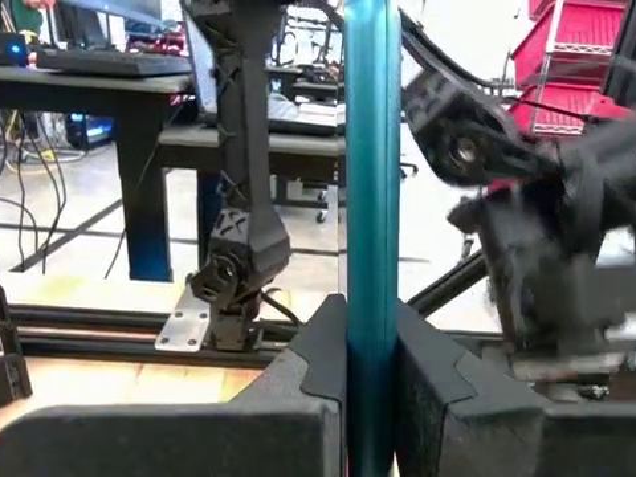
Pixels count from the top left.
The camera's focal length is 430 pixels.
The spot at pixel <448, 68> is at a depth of 30.4 cm.
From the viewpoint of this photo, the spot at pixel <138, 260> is 78.0 cm away.
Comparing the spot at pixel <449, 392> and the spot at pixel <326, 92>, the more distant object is the spot at pixel <326, 92>.
